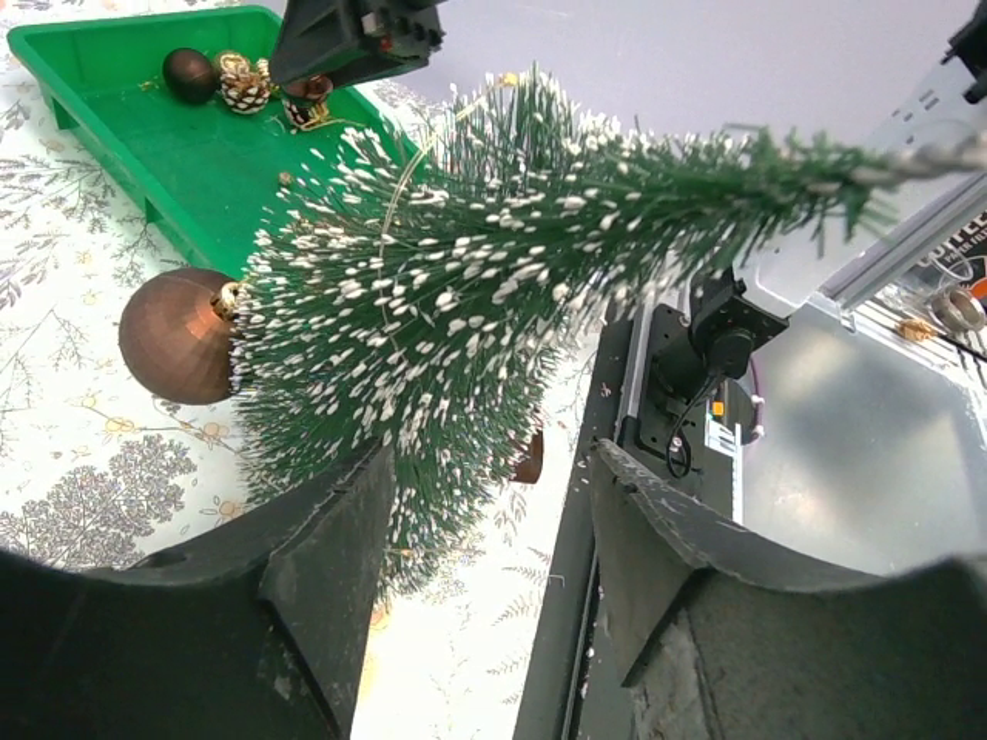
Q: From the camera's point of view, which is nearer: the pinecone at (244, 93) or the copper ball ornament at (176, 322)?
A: copper ball ornament
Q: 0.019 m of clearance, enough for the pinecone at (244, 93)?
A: no
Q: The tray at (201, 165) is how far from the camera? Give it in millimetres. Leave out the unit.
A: 552
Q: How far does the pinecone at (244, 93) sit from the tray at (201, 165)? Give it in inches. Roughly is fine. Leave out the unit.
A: 4
